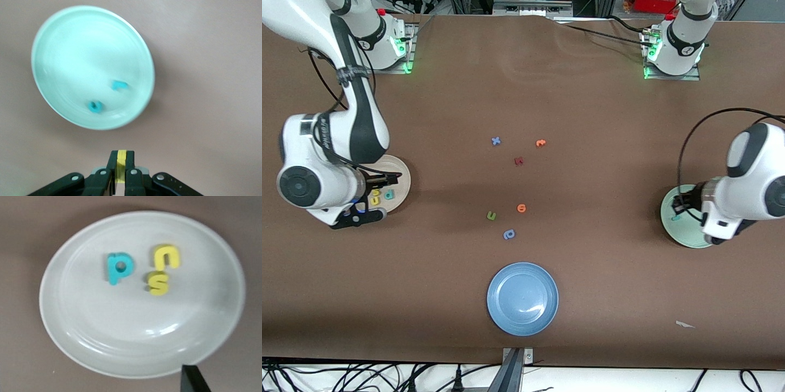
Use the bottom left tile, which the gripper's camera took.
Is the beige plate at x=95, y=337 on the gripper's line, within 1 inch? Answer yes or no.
No.
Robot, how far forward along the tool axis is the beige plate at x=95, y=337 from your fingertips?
It's 17.9 centimeters.
